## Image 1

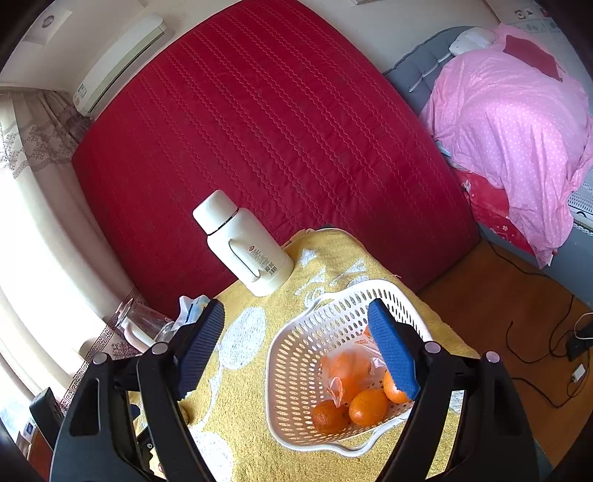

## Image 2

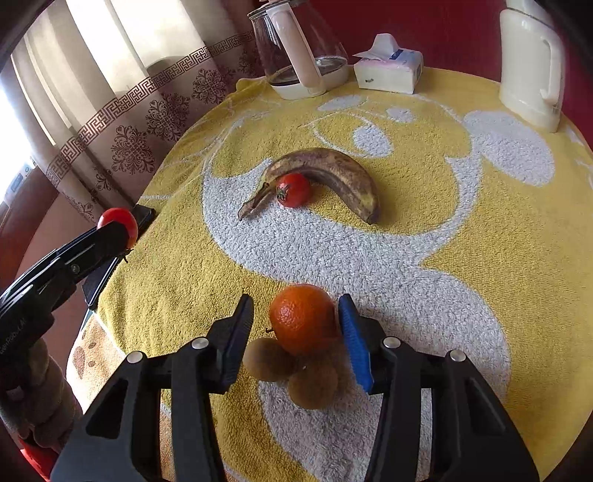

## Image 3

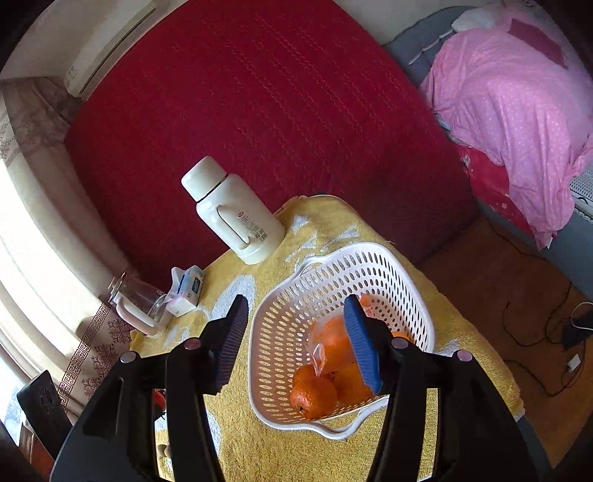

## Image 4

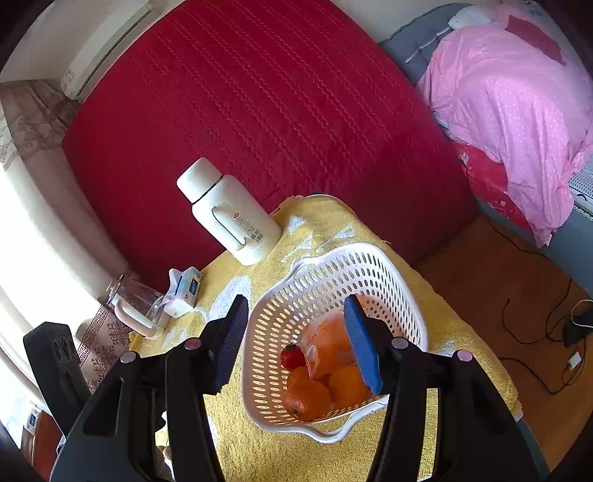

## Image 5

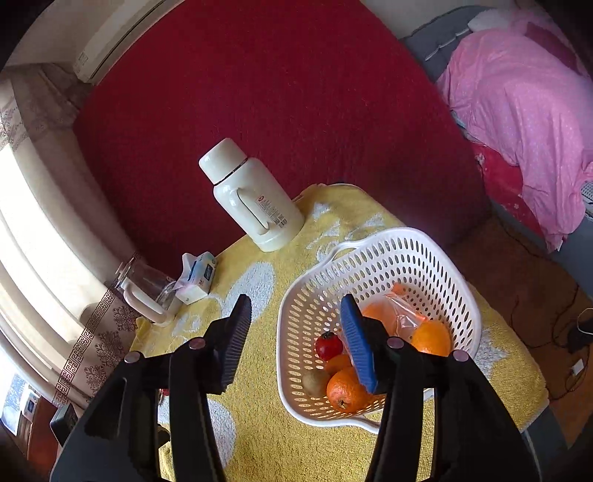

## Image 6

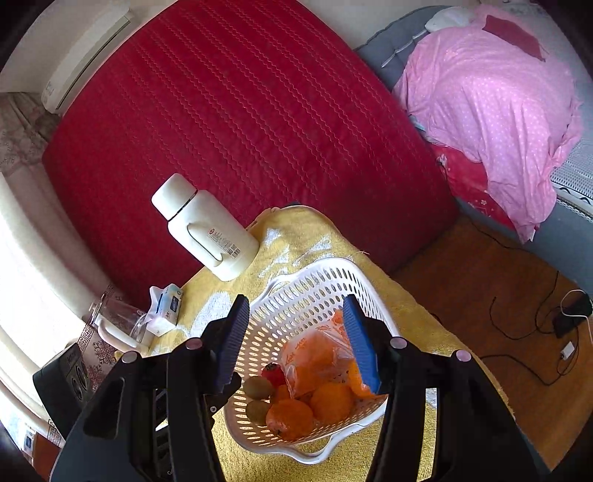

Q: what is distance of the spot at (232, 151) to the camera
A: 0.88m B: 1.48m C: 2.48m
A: A: 0.88m
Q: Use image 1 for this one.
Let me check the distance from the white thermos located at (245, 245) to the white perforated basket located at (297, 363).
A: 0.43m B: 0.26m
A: B: 0.26m
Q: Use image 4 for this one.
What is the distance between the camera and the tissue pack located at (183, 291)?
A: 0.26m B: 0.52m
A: B: 0.52m
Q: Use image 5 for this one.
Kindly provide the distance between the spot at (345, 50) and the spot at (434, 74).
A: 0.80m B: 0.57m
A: B: 0.57m
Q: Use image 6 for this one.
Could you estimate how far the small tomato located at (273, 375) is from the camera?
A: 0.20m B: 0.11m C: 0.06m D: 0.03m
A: A: 0.20m
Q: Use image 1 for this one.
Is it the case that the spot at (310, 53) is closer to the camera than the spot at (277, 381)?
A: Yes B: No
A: B: No
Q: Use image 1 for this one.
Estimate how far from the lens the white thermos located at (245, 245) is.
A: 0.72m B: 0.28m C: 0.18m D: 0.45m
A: D: 0.45m
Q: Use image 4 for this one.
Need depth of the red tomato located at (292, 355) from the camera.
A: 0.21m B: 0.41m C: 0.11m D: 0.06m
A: A: 0.21m
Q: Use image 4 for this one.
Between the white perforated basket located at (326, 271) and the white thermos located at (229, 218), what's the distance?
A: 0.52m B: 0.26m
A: B: 0.26m
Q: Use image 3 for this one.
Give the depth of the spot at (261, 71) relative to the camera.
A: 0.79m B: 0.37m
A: A: 0.79m
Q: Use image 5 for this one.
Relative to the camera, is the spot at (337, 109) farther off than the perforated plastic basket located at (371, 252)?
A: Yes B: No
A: A: Yes
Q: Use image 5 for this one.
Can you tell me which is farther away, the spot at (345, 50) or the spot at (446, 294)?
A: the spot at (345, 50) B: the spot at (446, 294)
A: A: the spot at (345, 50)
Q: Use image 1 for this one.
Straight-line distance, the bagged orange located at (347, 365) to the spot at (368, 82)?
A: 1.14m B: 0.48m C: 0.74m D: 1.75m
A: A: 1.14m
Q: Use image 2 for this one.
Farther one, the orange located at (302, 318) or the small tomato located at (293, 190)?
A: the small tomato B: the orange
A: A: the small tomato
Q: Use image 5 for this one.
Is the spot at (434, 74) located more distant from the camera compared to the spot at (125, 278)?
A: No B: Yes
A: B: Yes
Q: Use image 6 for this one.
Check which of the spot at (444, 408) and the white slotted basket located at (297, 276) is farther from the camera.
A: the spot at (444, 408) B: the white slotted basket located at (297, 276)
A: B: the white slotted basket located at (297, 276)
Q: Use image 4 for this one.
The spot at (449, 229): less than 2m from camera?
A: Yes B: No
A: A: Yes
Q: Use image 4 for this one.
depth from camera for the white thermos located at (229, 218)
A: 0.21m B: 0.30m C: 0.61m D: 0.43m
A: D: 0.43m
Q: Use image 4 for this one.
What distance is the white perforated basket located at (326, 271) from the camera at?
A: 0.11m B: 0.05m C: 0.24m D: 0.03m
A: C: 0.24m
